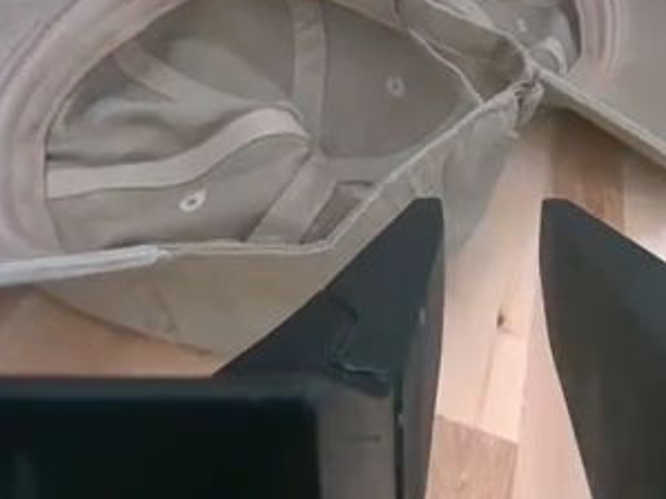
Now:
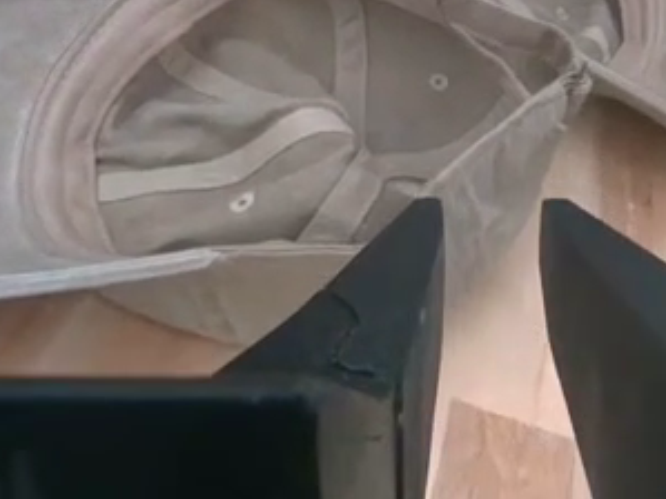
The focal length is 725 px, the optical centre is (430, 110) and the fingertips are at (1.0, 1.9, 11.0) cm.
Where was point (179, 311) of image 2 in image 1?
[122, 308]
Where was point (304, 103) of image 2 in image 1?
[260, 105]
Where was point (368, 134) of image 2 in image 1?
[323, 137]
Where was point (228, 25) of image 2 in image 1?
[186, 25]
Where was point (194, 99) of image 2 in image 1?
[149, 97]
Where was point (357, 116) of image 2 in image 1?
[313, 120]
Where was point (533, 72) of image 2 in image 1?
[488, 81]
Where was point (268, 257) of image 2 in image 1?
[214, 256]
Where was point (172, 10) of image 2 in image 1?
[130, 7]
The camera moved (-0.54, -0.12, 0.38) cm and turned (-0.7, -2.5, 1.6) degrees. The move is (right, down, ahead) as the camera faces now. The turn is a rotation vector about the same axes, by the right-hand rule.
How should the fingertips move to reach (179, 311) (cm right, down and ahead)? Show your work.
Match in image 1: (122, 308)
Lens distortion: small, but there's too little parallax to triangulate reliably
Depth by eye ≈ 23.6 cm
Right of the camera = (x - centre x) · depth / focal length = (179 - 430) · 23.6 / 725 = -8.2 cm
Down from the camera = (y - centre y) · depth / focal length = (311 - 110) · 23.6 / 725 = 6.5 cm
From the fingertips = (right, down, depth) - fingertips = (-8.2, 6.5, 23.6) - (1.0, 1.9, 11.0) = (-9.2, 4.6, 12.6) cm
Between the fingers? no
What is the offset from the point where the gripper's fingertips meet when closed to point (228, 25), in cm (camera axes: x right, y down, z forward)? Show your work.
Match in image 1: (186, 25)
Lens distortion: small
Corrected for the turn = (186, 25) rotated by (0.7, 2.5, -1.6) degrees = (218, 24)
Shift in x = 218 - 228 = -10 px
Pixels from centre = 218 - 430 = -212 px
Depth = (focal length · move right - pixels from centre · move ahead) / shift = (725 · (-0.54) - (-212) · 0.38) / (-10) = (-391.5 - (-80.56)) / (-10) = -310.94 / (-10) = 31.1 cm
Right of the camera = (x - centre x) · depth / focal length = (228 - 430) · 31.1 / 725 = -8.7 cm
Down from the camera = (y - centre y) · depth / focal length = (25 - 110) · 31.1 / 725 = -3.6 cm
From the fingertips = (right, down, depth) - fingertips = (-8.7, -3.6, 31.1) - (1.0, 1.9, 11.0) = (-9.7, -5.5, 20.1) cm
Between the fingers? no
